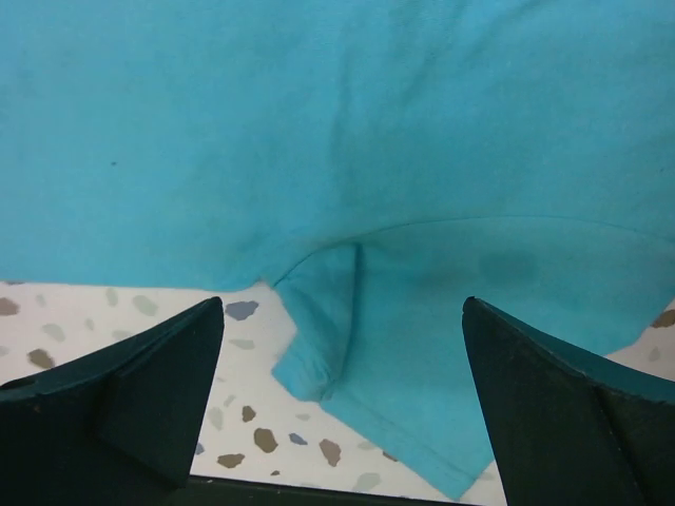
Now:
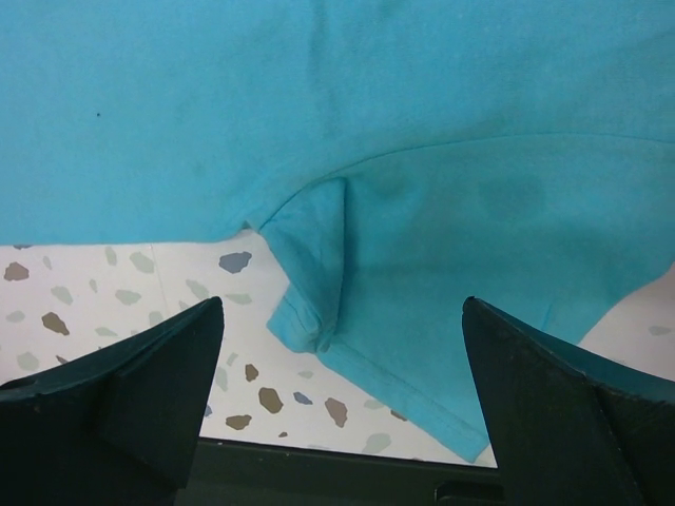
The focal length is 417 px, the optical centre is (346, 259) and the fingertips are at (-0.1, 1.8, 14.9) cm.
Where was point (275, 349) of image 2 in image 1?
[275, 393]
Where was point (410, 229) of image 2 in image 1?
[415, 292]
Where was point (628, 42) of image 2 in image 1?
[615, 147]
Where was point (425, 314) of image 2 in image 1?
[423, 367]
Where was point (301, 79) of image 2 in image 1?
[322, 151]
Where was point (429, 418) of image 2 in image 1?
[419, 459]
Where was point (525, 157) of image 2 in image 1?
[522, 235]
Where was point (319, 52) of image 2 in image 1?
[341, 128]
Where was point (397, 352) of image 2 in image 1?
[394, 400]
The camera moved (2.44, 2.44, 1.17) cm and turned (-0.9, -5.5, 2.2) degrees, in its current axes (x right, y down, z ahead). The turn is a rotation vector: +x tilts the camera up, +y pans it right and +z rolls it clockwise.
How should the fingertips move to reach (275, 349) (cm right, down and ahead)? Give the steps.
In image 1: (275, 393)
Lens distortion: small
With the camera's turn undone = (275, 393) rotated by (0.9, 5.5, -2.2) degrees = (321, 386)
Parallax in x = 321 - 275 = 46 px
Pixels from centre = 321 - 346 = -25 px
Depth = (focal length * move right - pixels from centre * move ahead) / parallax = (417 * 2.44 - (-25) * 1.17) / 46 = (1017.48 - (-29.25)) / 46 = 1046.73 / 46 = 22.8 cm
Right of the camera = (x - centre x) * depth / focal length = (275 - 346) * 22.8 / 417 = -3.9 cm
Down from the camera = (y - centre y) * depth / focal length = (349 - 259) * 22.8 / 417 = 4.9 cm
From the fingertips = (right, down, depth) - fingertips = (-3.9, 4.9, 22.8) - (-0.1, 1.8, 14.9) = (-3.8, 3.1, 7.9) cm
Is that point where the fingertips would close? no
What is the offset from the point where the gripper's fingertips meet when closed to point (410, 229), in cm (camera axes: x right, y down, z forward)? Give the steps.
In image 1: (415, 292)
Lens distortion: small
With the camera's turn undone = (415, 292) rotated by (0.9, 5.5, -2.2) degrees = (458, 283)
Parallax in y = 283 - 229 = 54 px
Pixels from centre = 283 - 259 = 24 px
Depth = (focal length * move down - pixels from centre * move ahead) / parallax = (417 * 2.44 - 24 * 1.17) / 54 = (1017.48 - 28.08) / 54 = 989.4 / 54 = 18.3 cm
Right of the camera = (x - centre x) * depth / focal length = (410 - 346) * 18.3 / 417 = 2.8 cm
Down from the camera = (y - centre y) * depth / focal length = (229 - 259) * 18.3 / 417 = -1.3 cm
From the fingertips = (right, down, depth) - fingertips = (2.8, -1.3, 18.3) - (-0.1, 1.8, 14.9) = (2.9, -3.1, 3.4) cm
Is that point where the fingertips would close? no
